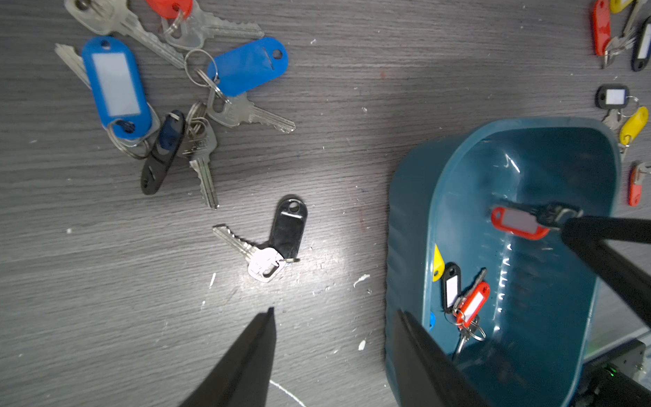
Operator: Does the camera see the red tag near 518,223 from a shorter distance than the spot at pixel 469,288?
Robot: yes
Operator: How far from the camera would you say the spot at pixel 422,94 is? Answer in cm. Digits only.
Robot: 17.8
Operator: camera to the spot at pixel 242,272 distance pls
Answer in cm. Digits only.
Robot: 16.8
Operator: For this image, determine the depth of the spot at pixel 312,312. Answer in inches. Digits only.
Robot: 7.5
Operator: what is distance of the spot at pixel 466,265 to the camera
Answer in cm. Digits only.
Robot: 22.5
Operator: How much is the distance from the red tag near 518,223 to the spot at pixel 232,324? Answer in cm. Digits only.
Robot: 23.5
